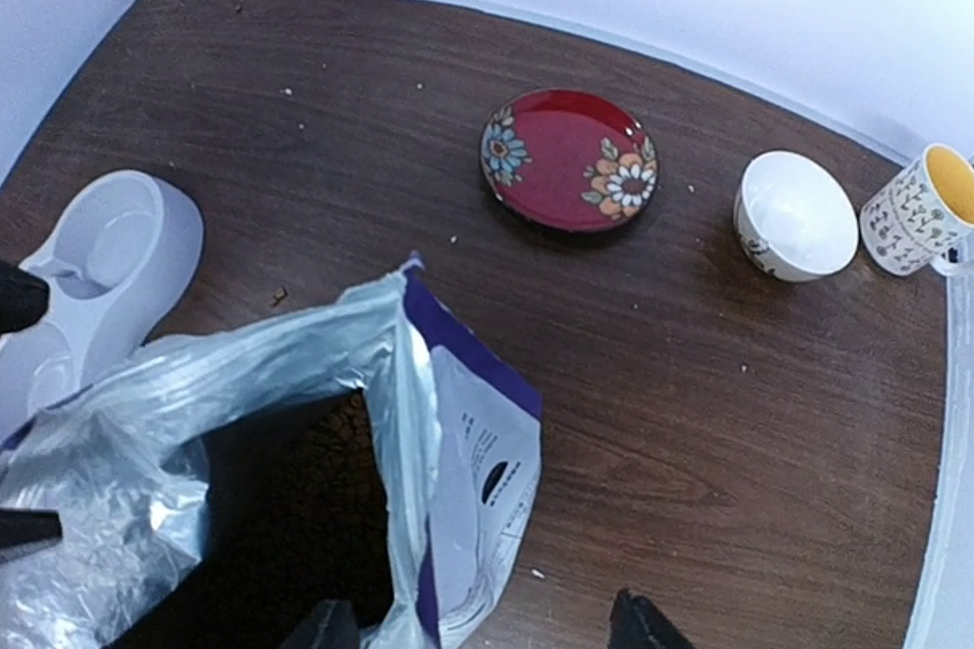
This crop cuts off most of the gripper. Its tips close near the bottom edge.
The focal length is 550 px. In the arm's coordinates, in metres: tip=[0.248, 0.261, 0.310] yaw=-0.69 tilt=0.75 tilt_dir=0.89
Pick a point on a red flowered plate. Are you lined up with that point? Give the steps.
Red flowered plate: at (567, 159)
Spot straight below the gripper: (487, 545)
Gap right in the picture ≈ 0.079 m
Gap up in the picture ≈ 0.321 m
Picture right, in the arm's axes = (cos(yaw), sin(yaw)) = (cos(-0.69), sin(-0.69)) = (0.771, -0.637)
Picture up, in the arm's axes = (-sin(yaw), cos(yaw)) = (0.637, 0.771)
Move = gap right × picture right + gap up × picture up = 0.079 × (0.771, -0.637) + 0.321 × (0.637, 0.771) = (0.265, 0.197) m
New position = tip + move = (0.248, 0.261) + (0.265, 0.197) = (0.513, 0.458) m
Distance to move = √(0.265² + 0.197²) = 0.330 m
Lined up (within 0.02 m)? 0.330 ≥ 0.02, so no
